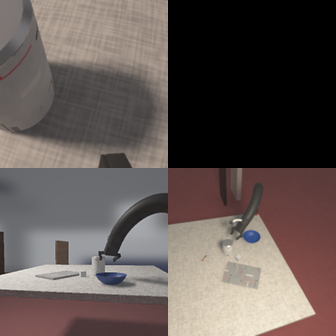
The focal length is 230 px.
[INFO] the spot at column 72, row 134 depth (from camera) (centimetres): 19
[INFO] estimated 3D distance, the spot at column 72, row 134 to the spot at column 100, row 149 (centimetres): 3
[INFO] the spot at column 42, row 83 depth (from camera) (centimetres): 15
